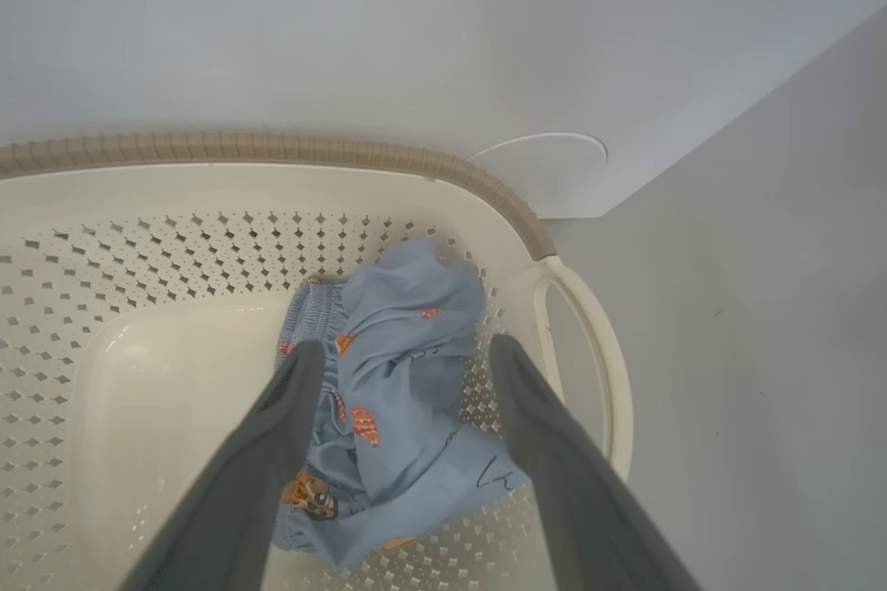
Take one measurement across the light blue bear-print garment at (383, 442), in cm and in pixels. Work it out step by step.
Real size ≈ 12.1 cm
Endpoints: (346, 281), (406, 537)
Size in the image = √((406 - 346)² + (537 - 281)²) = 263 px
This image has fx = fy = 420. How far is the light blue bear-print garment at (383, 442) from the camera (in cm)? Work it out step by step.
Depth = focal length · real size / size in the image = 420 · 12.1 / 263 = 19.3 cm
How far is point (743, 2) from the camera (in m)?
0.15
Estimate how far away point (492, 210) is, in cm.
20.2
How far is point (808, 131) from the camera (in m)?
0.48
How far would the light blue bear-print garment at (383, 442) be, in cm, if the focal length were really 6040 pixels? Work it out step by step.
Depth = focal length · real size / size in the image = 6040 · 12.1 / 263 = 277.9 cm
